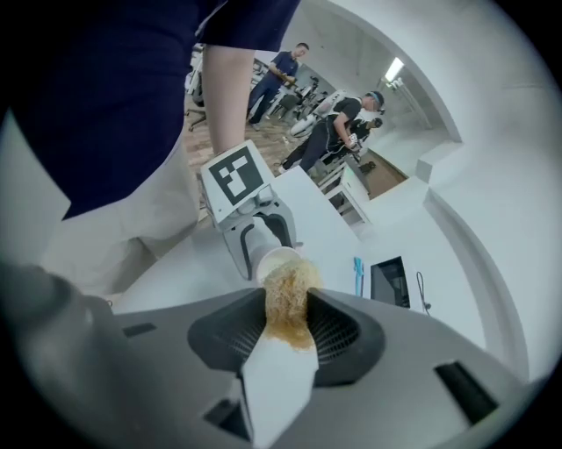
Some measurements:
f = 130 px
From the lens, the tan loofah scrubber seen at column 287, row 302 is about 9.9 centimetres away.
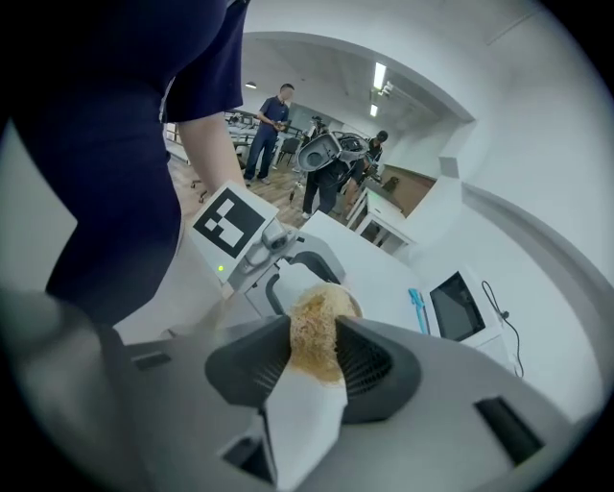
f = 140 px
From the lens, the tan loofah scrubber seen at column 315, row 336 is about 9.6 centimetres away.
